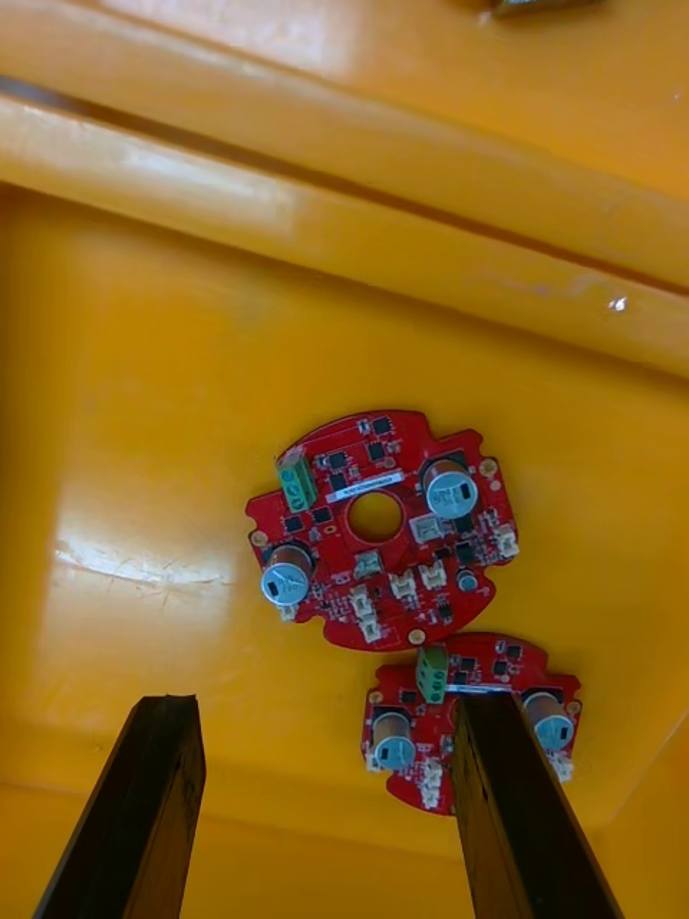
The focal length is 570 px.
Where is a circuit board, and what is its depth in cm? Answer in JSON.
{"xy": [431, 576], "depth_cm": 19.7}
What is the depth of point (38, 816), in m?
0.26
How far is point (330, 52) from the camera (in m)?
0.15
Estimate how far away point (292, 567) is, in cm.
18.9
